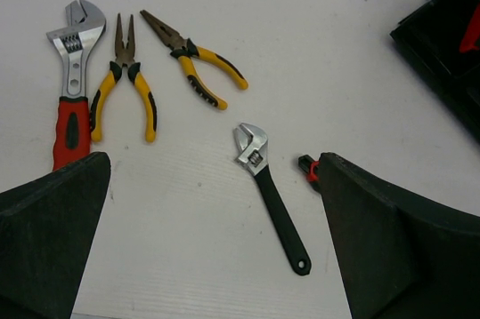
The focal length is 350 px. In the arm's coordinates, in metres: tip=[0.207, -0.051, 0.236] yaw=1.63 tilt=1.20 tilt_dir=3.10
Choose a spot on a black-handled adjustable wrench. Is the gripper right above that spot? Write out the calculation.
Black-handled adjustable wrench: at (273, 197)
Going straight down, the gripper lands at: (165, 202)
Error right in the image ≈ 0.126 m
Error up in the image ≈ 0.008 m
Image right, in the arm's axes = (cos(yaw), sin(yaw)) = (cos(1.63), sin(1.63)) = (-0.059, 0.998)
Image up, in the arm's axes = (-sin(yaw), cos(yaw)) = (-0.998, -0.059)
Move = error right × image right + error up × image up = 0.126 × (-0.059, 0.998) + 0.008 × (-0.998, -0.059) = (-0.015, 0.125) m
New position = tip + move = (0.207, -0.051) + (-0.015, 0.125) = (0.192, 0.074) m
Distance to move = √((-0.015)² + 0.125²) = 0.126 m
Lined up (within 0.02 m)? 0.126 ≥ 0.02, so no
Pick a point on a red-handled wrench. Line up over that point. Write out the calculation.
Red-handled wrench: at (71, 91)
Going straight down, the gripper lands at: (165, 202)
Error right in the image ≈ -0.108 m
Error up in the image ≈ 0.119 m
Image right, in the arm's axes = (cos(yaw), sin(yaw)) = (cos(1.63), sin(1.63)) = (-0.059, 0.998)
Image up, in the arm's axes = (-sin(yaw), cos(yaw)) = (-0.998, -0.059)
Move = error right × image right + error up × image up = -0.108 × (-0.059, 0.998) + 0.119 × (-0.998, -0.059) = (-0.112, -0.115) m
New position = tip + move = (0.207, -0.051) + (-0.112, -0.115) = (0.095, -0.166) m
Distance to move = √((-0.112)² + (-0.115)²) = 0.161 m
Lined up before moving (within 0.02 m)? 0.161 ≥ 0.02, so no
